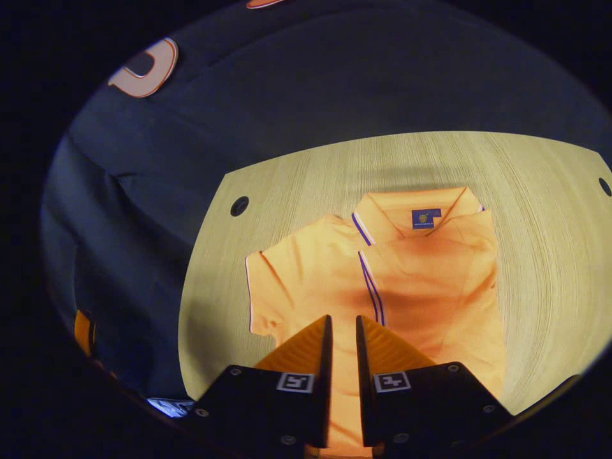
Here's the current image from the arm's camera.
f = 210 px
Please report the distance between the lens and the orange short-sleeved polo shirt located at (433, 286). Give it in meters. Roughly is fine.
0.20

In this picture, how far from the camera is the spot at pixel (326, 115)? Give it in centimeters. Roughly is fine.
33

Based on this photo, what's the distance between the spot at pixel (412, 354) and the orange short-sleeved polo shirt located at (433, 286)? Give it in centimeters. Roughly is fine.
15

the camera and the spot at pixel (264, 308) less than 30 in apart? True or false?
True.

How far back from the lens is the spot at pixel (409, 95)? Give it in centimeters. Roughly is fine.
24

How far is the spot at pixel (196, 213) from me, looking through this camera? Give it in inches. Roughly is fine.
23

